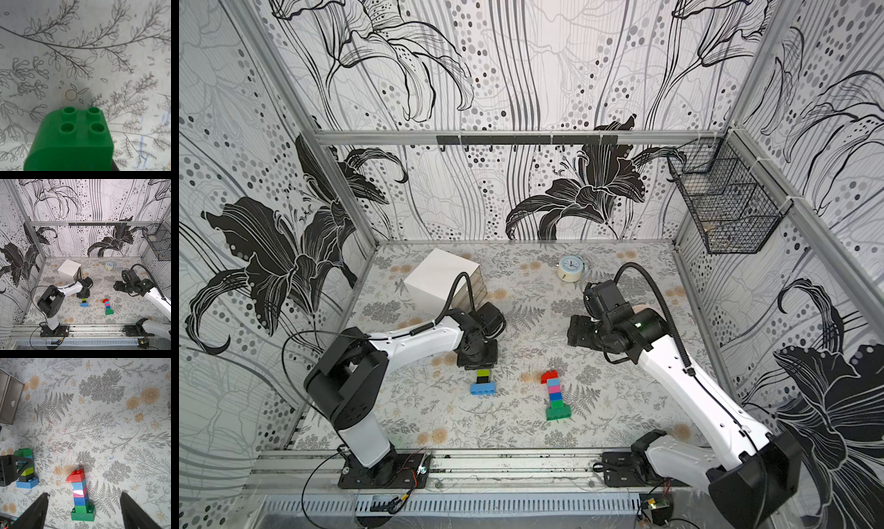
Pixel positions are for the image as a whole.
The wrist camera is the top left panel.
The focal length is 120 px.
- Say whether the surface at <76, 40> is located less than 200 mm from the camera that shot this.
= Yes.
- The surface at <31, 121> or the curved green brick at <69, 140>, which one's closer?
= curved green brick at <69, 140>
- Where along the depth axis is the surface at <104, 64>, counting from the camera? Measure in mm. Roughly is fine.
= 88
